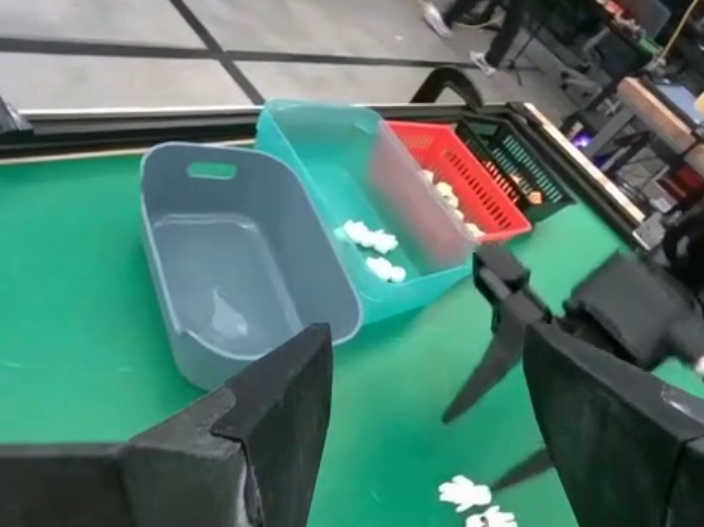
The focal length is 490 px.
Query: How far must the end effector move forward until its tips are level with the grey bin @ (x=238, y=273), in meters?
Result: 0.215 meters
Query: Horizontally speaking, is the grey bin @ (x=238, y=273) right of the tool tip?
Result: no
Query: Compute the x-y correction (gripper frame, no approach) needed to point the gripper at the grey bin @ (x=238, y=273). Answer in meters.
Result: left: 0.112 meters, then down: 0.066 meters
